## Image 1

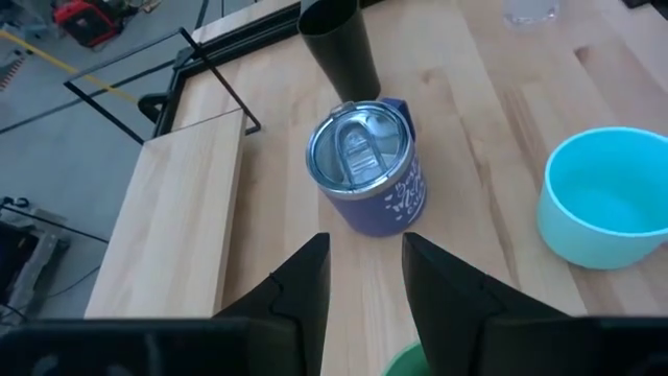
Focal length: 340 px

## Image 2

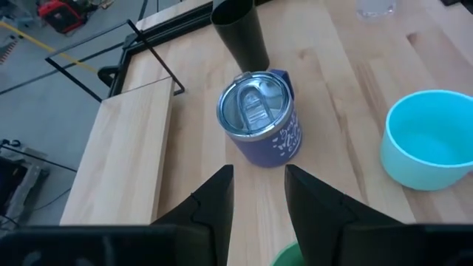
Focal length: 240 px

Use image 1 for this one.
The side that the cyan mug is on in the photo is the right.
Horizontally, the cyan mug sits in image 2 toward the right.
